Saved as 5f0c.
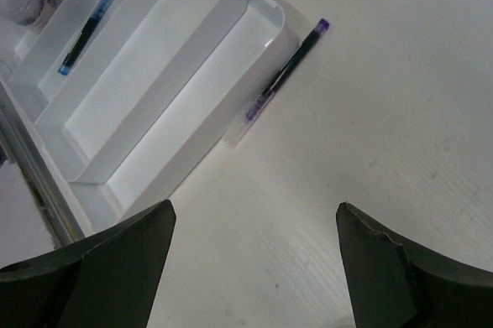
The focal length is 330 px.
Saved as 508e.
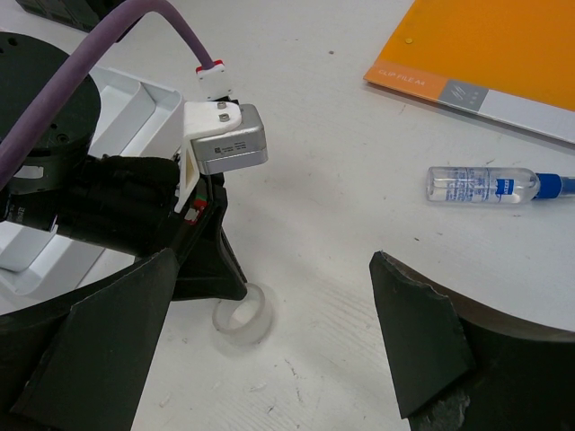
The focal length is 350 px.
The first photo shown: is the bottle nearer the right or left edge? left
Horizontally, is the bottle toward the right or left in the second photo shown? right
